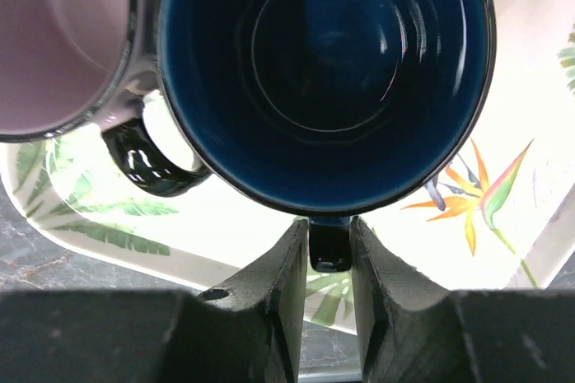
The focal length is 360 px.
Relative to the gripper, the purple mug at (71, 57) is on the left.
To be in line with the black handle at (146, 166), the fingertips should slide 5.7 centimeters to the left.
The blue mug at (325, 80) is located 6.0 centimeters from the end effector's fingertips.
